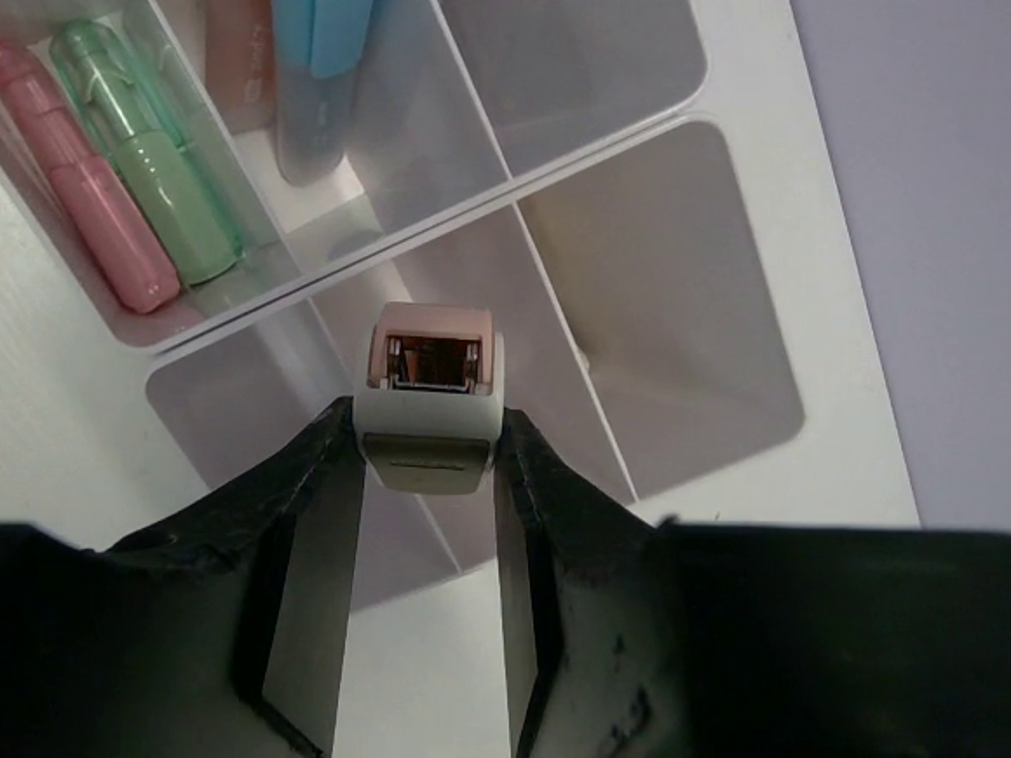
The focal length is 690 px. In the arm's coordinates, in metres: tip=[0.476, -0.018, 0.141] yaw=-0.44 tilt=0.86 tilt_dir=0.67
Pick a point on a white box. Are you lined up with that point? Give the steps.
White box: pixel (597, 142)
Going straight down, the gripper lands at: (296, 352)
Offset right in the image ≈ 0.041 m
Offset up in the image ≈ 0.063 m
Image right, in the arm's axes = (cos(yaw), sin(yaw)) = (cos(-0.44), sin(-0.44)) = (0.905, -0.426)
Image up, in the arm's axes = (-sin(yaw), cos(yaw)) = (0.426, 0.905)
Move = offset right * image right + offset up * image up = 0.041 * (0.905, -0.426) + 0.063 * (0.426, 0.905) = (0.064, 0.040) m
New position = tip + move = (0.476, -0.018) + (0.064, 0.040) = (0.540, 0.022) m
Distance to move = sqrt(0.064^2 + 0.040^2) = 0.075 m
Lined up (within 0.02 m)? 0.075 >= 0.02, so no
